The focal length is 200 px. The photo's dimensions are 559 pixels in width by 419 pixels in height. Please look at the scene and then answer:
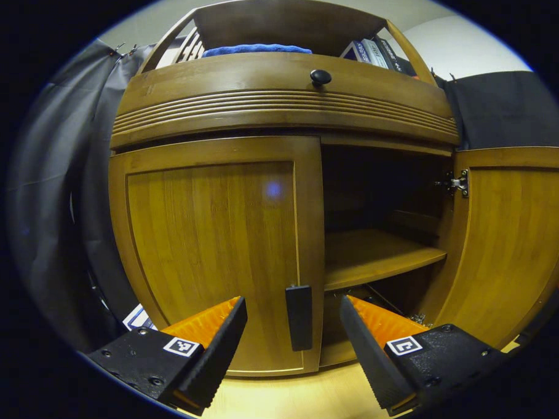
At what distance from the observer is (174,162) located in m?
0.195

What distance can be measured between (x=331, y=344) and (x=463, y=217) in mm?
455

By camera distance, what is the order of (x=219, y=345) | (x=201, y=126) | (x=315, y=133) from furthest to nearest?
1. (x=315, y=133)
2. (x=201, y=126)
3. (x=219, y=345)

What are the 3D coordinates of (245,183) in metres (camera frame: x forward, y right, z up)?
(0.213, -0.038, 0.033)

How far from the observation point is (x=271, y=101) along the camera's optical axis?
199 mm

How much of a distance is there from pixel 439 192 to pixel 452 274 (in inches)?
7.25

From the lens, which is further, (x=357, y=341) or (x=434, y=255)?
(x=434, y=255)

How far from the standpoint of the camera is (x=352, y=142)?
0.224m

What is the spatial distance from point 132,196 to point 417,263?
43.2 centimetres

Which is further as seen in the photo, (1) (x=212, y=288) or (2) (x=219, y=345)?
(1) (x=212, y=288)

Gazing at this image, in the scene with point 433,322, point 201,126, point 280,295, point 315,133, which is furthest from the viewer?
point 433,322

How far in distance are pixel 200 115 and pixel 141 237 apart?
18.3 cm

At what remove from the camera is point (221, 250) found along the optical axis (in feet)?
0.725

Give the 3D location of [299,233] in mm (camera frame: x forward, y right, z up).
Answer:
(229, 24, -33)

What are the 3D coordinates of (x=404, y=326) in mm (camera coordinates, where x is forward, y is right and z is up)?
(80, 73, -80)

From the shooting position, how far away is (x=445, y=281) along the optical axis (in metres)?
0.262

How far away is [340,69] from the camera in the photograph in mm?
204

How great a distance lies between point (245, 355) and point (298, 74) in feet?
1.681

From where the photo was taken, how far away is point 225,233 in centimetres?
21.9

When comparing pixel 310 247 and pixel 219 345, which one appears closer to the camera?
pixel 219 345

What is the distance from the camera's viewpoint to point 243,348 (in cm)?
25.4

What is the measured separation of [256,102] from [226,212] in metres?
0.149

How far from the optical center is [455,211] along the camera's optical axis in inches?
9.58
